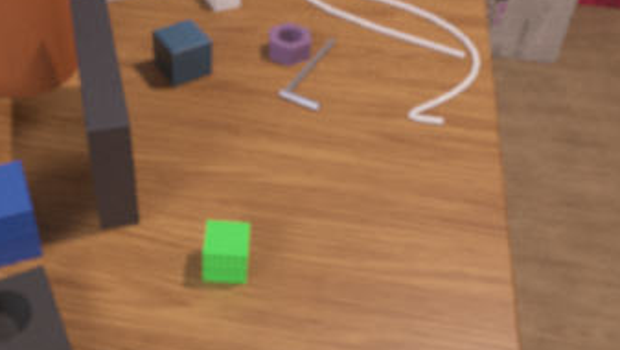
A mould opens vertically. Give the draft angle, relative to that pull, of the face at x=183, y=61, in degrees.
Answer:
around 0°
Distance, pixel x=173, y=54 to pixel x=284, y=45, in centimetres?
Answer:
around 7.4 cm
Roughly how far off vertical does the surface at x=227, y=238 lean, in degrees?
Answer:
around 90°
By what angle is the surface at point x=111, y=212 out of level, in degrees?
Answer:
around 90°
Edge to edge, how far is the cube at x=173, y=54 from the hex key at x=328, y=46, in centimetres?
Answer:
around 4.6 cm
